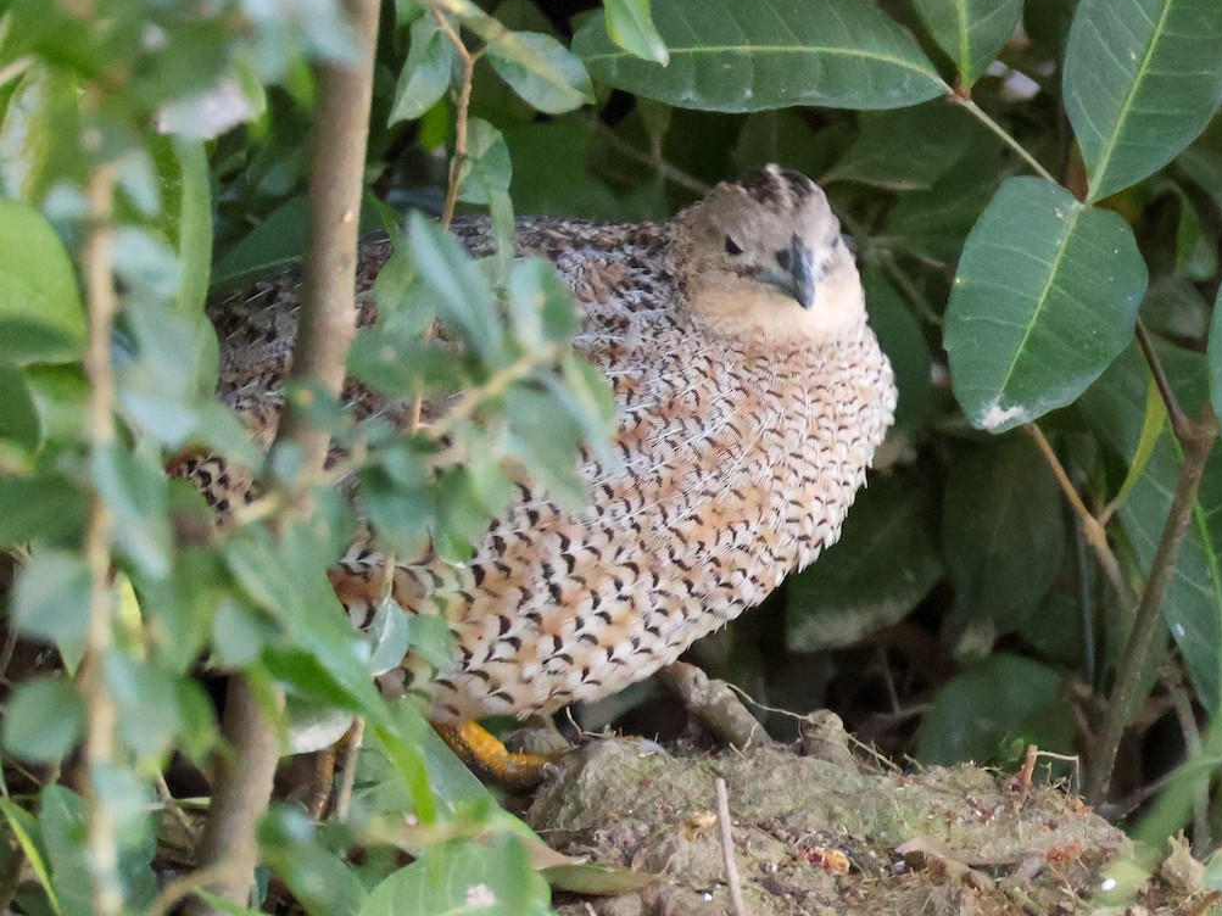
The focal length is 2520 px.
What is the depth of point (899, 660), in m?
0.75
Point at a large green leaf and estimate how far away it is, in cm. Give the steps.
Location: (766, 49)
Edge pixels: (573, 39), (930, 63)
Size in the image = sqrt((930 - 573)**2 + (63 - 39)**2) = 358 px
Actual size ~ 7.9 cm
Depth = focal length * actual size / size in the image = 2520 * 7.9 / 358 = 55.6 cm
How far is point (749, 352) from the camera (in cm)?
59.1
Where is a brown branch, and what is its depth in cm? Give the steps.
Location: (1150, 605)
Edge pixels: (1092, 798), (1209, 407)
Size in the image = sqrt((1209 - 1092)**2 + (798 - 407)**2) = 408 px
Actual size ~ 9.5 cm
Depth = focal length * actual size / size in the image = 2520 * 9.5 / 408 = 58.7 cm
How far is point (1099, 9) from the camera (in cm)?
54.6
